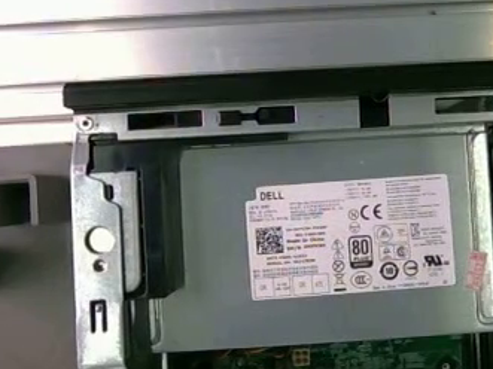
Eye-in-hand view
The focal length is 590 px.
[request] Is the grey power supply box's width bigger than 11 centimetres? Return a boolean.
[reply] False
[request] Quick question, how long is the grey power supply box? Give it in centimetres.
[reply] 11.6 centimetres
[request] Estimate the distance from the camera to the grey power supply box. Give it in centimetres.
[reply] 22.3 centimetres
